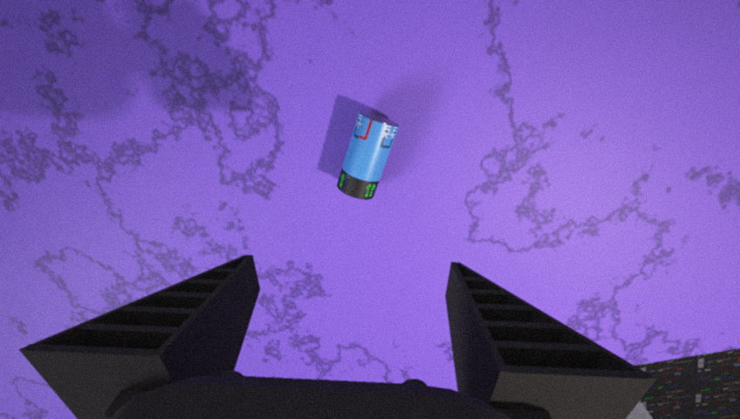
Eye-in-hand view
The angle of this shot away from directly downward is 24 degrees.
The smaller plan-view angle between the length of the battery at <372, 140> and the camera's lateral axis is 72 degrees.
